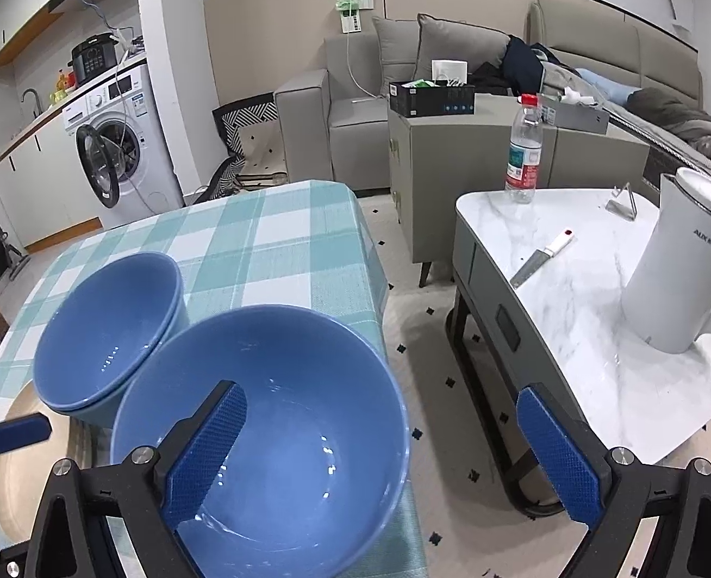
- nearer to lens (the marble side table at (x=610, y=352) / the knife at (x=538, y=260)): the marble side table
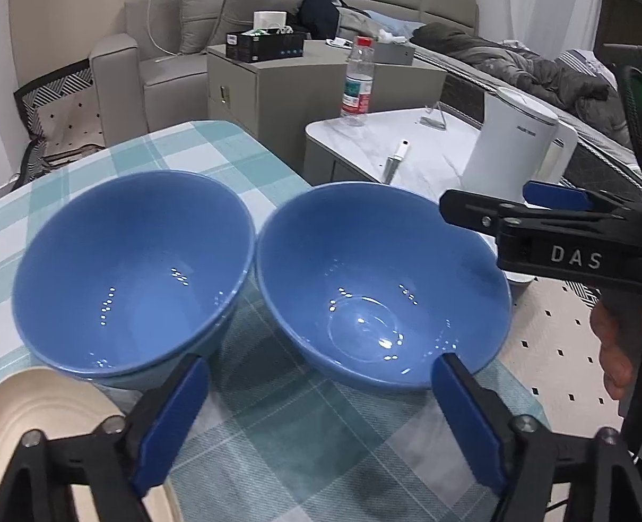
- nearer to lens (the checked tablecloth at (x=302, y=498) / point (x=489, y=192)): the checked tablecloth at (x=302, y=498)
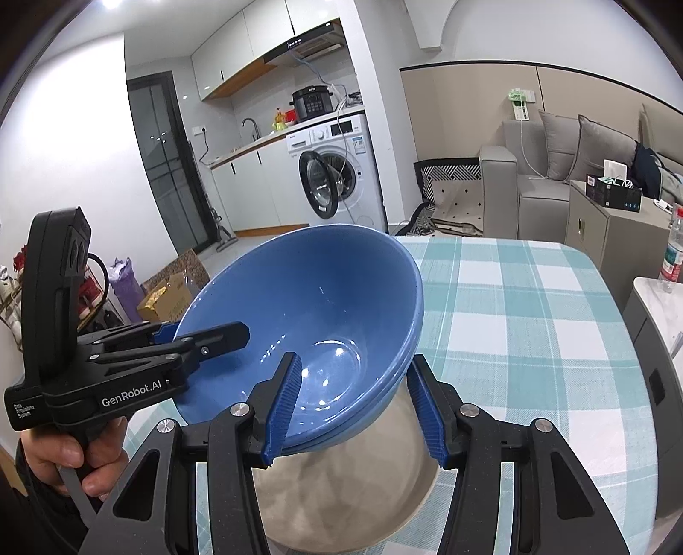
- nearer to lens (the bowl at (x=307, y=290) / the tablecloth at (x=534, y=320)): the bowl
